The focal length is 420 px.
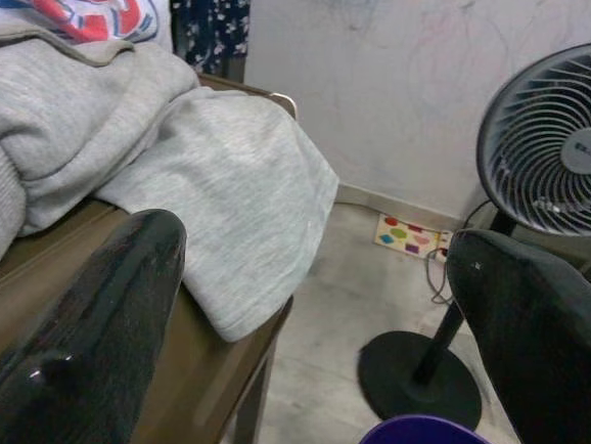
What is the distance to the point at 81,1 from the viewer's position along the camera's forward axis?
264mm

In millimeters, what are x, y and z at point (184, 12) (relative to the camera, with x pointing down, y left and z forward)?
(-414, 219, 810)

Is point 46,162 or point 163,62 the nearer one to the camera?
point 46,162

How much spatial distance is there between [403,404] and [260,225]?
783 millimetres

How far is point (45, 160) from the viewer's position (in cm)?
14.8

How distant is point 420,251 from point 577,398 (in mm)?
1331

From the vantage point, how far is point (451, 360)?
99.9cm

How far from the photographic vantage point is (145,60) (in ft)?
0.808

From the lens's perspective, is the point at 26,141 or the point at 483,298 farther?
the point at 26,141

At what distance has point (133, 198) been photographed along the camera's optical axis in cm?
20.6

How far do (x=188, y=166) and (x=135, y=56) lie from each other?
0.078m

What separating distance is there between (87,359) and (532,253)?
3.05 inches

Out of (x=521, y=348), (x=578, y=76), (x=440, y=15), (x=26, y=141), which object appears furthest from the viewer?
(x=440, y=15)

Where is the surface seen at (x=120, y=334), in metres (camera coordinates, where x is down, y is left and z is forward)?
(0.018, 0.028, 0.066)

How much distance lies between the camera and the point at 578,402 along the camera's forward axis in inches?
2.43

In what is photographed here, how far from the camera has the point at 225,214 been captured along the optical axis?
243 mm

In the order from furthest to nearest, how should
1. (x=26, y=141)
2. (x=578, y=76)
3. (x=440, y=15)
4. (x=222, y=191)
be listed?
1. (x=440, y=15)
2. (x=578, y=76)
3. (x=222, y=191)
4. (x=26, y=141)

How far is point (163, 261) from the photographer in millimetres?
85

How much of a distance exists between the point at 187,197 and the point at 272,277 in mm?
81

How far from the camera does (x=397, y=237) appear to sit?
138.1 centimetres

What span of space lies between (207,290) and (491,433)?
90.8cm

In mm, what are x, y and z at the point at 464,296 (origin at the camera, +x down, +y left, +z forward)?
(17, -39, 96)

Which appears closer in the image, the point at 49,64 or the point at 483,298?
the point at 483,298
